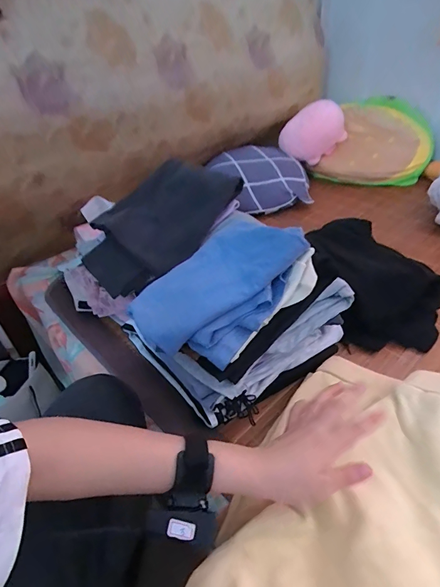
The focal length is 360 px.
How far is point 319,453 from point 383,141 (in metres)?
1.013

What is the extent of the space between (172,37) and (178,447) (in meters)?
0.841

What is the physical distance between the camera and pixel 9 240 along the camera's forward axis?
785mm

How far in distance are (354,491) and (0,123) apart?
72.6cm

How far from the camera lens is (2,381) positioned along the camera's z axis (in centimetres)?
68.8

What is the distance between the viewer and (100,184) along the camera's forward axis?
81.7cm

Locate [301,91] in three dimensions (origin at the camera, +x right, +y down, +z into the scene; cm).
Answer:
(26.5, -65.7, 117.6)

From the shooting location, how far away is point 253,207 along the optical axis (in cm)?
94.1

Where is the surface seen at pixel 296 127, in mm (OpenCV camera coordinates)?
(234, -505, 1100)

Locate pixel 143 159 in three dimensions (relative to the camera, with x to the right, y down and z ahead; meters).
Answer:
(-0.181, -0.315, 0.849)

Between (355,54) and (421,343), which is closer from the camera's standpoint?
(421,343)

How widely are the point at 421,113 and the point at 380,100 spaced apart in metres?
0.135

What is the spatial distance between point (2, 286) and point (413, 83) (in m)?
1.330

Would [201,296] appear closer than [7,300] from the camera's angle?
Yes

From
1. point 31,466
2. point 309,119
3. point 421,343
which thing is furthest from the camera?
point 309,119

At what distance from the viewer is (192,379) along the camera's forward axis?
457 mm

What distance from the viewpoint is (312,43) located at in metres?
1.130

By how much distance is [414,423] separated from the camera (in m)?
0.429

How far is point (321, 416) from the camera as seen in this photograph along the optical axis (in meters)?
0.397

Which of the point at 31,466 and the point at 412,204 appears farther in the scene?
the point at 412,204

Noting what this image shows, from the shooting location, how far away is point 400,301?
1.901ft

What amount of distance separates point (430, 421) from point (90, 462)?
378 mm

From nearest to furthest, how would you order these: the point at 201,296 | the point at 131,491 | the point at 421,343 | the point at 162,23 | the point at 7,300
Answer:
the point at 131,491
the point at 201,296
the point at 421,343
the point at 162,23
the point at 7,300
